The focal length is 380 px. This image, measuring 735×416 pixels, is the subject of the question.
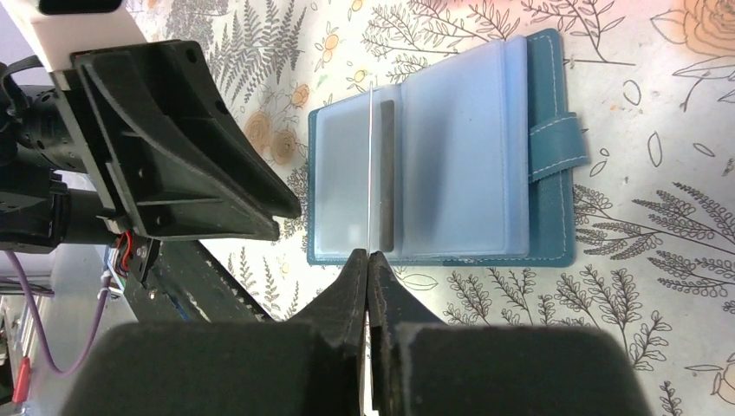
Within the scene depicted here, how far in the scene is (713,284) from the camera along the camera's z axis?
0.410ft

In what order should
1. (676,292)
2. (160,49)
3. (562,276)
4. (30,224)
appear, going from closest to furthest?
(676,292)
(562,276)
(160,49)
(30,224)

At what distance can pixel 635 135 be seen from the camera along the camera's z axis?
5.64 inches

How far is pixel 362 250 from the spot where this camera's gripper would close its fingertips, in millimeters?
8

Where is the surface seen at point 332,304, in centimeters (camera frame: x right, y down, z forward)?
(-0.9, 2.2, 8.9)

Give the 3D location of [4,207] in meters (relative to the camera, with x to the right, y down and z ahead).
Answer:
(-0.273, -0.004, 0.276)

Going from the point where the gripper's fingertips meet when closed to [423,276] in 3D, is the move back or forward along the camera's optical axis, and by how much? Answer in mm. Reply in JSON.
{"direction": "forward", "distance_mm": 46}

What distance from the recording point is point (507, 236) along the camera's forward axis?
0.151 meters

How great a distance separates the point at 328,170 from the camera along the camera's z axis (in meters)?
0.233

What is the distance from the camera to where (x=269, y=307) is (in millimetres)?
272

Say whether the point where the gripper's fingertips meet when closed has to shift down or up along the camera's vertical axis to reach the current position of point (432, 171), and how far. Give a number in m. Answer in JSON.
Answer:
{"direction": "up", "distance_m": 0.038}

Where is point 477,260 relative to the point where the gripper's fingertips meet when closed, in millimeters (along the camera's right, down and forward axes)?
(49, 4, 21)

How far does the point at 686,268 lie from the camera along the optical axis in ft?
0.425

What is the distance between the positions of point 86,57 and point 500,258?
0.208 meters

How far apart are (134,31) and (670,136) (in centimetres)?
26.0

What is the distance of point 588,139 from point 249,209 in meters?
0.163

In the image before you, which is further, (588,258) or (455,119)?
(455,119)

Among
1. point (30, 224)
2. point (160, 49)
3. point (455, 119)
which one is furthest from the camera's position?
point (30, 224)

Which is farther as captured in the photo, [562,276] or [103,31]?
[103,31]

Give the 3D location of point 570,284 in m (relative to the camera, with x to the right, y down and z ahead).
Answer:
(0.081, 0.029, 0.152)

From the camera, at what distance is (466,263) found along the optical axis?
0.178 m

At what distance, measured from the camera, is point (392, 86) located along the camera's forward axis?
21.4 centimetres

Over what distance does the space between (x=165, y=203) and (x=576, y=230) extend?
205mm

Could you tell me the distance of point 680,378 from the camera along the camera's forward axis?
0.417ft

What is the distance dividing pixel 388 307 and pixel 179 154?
0.501 ft

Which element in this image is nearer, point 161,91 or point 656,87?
point 656,87

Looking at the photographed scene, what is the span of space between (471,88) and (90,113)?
19.2 centimetres
